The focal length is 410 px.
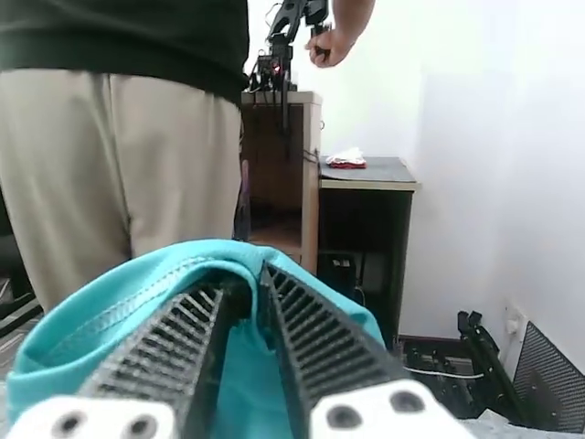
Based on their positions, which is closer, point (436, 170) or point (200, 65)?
point (200, 65)

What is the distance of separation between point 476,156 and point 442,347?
523 millimetres

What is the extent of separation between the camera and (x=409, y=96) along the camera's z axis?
3.173 ft

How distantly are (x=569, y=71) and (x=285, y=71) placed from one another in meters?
0.499

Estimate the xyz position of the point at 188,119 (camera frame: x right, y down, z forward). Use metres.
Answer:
(-0.114, -0.111, 0.487)

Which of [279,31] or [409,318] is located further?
[409,318]

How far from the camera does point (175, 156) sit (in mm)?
489

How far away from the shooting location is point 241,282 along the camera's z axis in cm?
12.8

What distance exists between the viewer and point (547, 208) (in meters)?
0.804

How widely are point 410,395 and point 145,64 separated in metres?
0.455

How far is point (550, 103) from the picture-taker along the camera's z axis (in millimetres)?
768

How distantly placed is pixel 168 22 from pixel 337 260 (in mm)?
524

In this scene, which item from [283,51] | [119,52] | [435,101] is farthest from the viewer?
[435,101]

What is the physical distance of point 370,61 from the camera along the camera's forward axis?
975 millimetres

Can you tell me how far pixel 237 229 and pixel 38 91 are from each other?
314 mm

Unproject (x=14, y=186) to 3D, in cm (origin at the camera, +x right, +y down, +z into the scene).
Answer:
(-32.6, -3.3, 49.8)

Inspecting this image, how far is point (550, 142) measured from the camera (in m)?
0.776

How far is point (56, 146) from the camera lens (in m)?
0.471

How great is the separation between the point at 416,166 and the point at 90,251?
752mm

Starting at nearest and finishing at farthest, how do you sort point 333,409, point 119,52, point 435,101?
1. point 333,409
2. point 119,52
3. point 435,101

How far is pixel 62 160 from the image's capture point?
18.80 inches

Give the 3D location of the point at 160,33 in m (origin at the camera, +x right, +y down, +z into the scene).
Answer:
(-0.135, -0.193, 0.446)

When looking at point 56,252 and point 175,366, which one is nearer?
point 175,366
